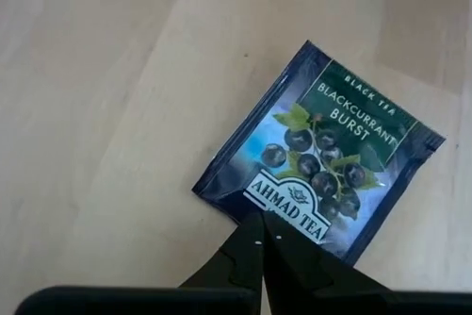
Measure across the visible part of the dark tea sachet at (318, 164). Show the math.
Real size ≈ 6.5 cm
Opposite edges: (249, 114), (386, 214)
Size in the image = √((386 − 249)² + (214 − 114)²) = 170 px
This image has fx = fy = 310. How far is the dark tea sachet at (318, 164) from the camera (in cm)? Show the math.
Depth = focal length × real size / size in the image = 310 × 6.5 / 170 = 11.9 cm
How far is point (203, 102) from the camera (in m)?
0.122
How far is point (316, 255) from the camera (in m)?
0.072
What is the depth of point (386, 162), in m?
0.116
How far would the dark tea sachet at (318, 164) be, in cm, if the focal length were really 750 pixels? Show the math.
Depth = focal length × real size / size in the image = 750 × 6.5 / 170 = 28.7 cm
